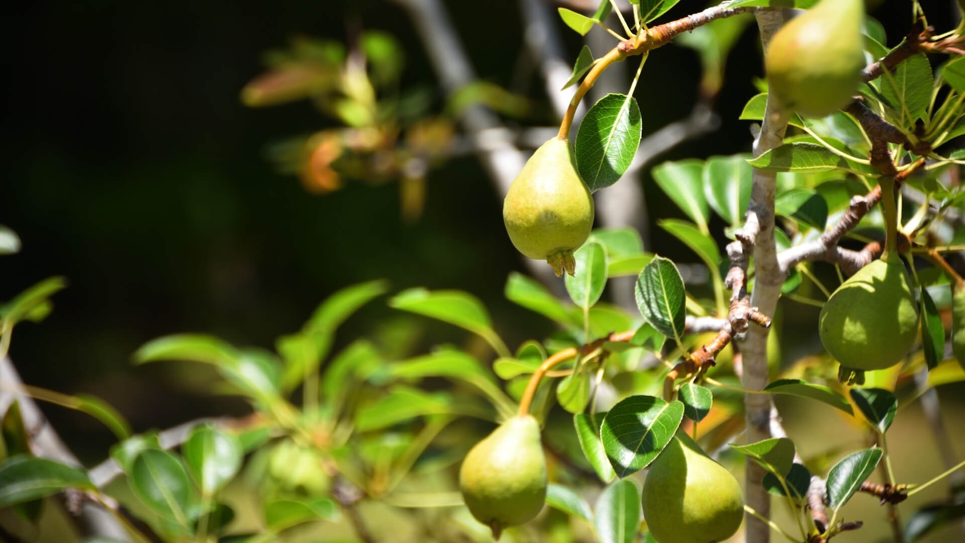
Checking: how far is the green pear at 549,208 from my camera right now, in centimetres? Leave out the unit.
39.2
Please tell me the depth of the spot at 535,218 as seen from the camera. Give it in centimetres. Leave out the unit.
39.2
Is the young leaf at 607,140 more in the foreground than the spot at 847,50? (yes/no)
No
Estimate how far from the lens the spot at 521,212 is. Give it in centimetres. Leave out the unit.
39.8
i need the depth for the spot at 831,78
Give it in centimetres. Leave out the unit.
31.9
